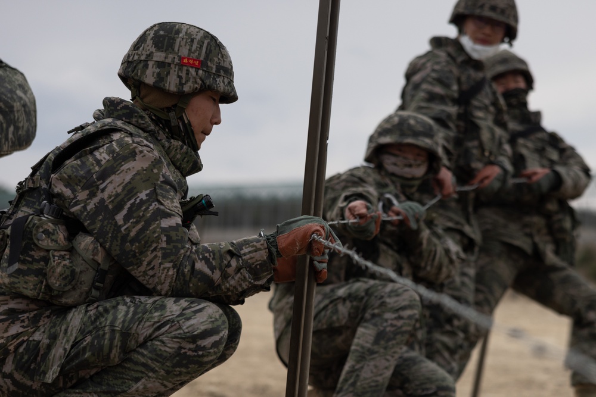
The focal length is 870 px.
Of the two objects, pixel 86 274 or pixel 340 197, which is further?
pixel 340 197

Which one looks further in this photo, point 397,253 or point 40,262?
point 397,253

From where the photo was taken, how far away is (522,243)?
6.78 m

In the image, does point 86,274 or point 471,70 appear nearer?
point 86,274

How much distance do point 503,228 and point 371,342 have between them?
9.43 feet

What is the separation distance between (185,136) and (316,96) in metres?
0.61

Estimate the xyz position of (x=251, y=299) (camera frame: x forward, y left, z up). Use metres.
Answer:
(19.02, 1.02, -2.20)

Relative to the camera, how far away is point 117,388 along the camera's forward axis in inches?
125

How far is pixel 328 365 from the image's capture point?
4.79 m

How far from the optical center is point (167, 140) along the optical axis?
3449mm

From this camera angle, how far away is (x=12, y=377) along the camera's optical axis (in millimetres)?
3160

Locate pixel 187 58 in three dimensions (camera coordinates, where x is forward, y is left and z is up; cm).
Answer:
(339, 43, 55)

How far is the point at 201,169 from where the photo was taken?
3.62 m

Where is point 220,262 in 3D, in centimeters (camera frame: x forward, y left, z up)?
(321, 28, -24)

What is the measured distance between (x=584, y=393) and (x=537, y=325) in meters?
9.63

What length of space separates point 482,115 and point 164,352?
3.70m

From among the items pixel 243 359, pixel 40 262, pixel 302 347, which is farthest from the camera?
pixel 243 359

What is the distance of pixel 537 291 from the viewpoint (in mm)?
7004

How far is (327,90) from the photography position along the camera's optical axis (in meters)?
3.82

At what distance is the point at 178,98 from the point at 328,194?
59.5 inches

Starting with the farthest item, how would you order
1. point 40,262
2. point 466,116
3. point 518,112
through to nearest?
point 518,112, point 466,116, point 40,262

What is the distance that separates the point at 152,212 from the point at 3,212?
0.58 meters

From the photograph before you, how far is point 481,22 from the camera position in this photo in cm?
645
